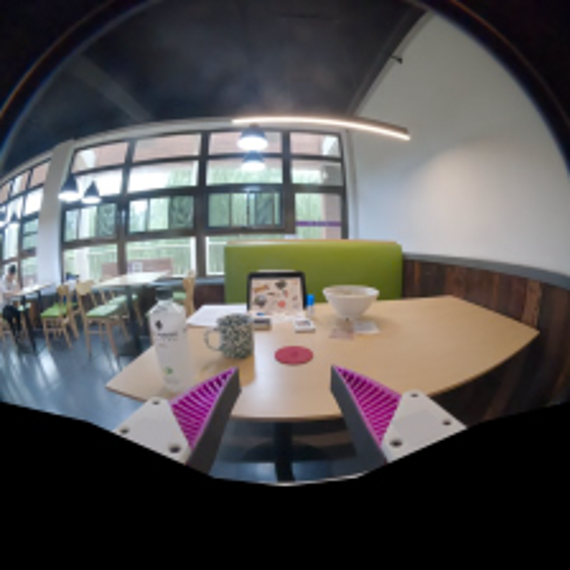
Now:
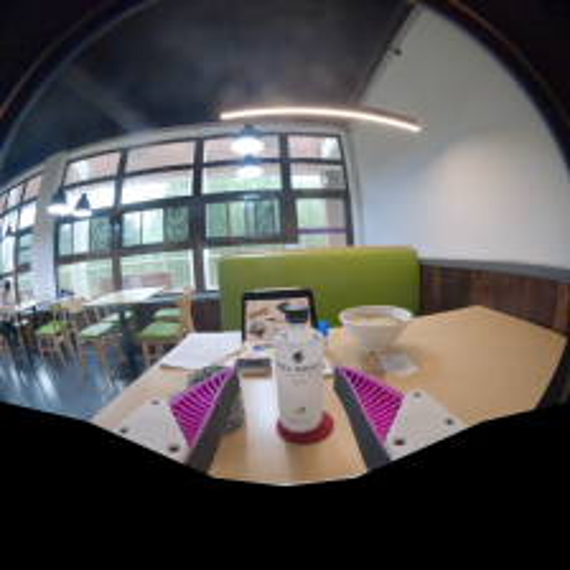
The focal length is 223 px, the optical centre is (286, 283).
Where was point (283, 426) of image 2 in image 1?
[280, 352]
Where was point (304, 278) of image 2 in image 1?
[298, 265]
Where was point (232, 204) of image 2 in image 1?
[235, 196]
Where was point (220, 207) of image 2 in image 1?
[222, 198]
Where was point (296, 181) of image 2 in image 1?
[296, 176]
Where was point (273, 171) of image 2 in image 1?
[274, 165]
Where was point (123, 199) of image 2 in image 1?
[130, 187]
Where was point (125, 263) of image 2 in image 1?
[131, 248]
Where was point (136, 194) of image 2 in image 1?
[142, 183]
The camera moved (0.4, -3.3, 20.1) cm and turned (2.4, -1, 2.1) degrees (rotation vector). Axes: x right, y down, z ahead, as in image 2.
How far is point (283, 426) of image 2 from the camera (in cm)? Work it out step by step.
Match in image 1: (280, 352)
Lens distortion: too large to triangulate
Depth ≈ 27.7 cm
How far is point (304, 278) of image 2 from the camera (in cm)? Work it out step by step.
Match in image 1: (298, 265)
Lens distortion: small
Corrected for the turn = (298, 265) rotated by (-2.4, 1, -2.1) degrees = (301, 274)
Shift in y = 274 - 278 = -4 px, too small to triangulate
Depth ≈ 129.6 cm
